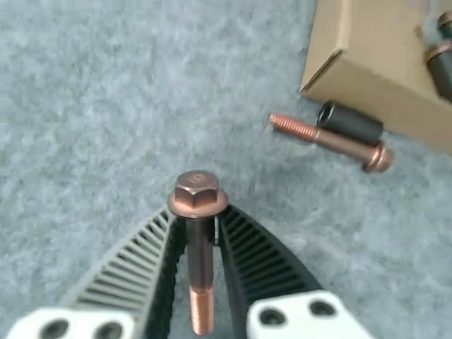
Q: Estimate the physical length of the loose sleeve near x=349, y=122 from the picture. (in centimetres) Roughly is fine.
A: around 4 centimetres
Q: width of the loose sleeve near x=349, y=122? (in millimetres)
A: 16 millimetres wide.
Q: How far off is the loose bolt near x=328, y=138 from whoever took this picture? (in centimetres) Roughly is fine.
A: Estimated at 19 centimetres.
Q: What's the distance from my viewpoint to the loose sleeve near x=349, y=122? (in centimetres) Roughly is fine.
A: About 18 centimetres.
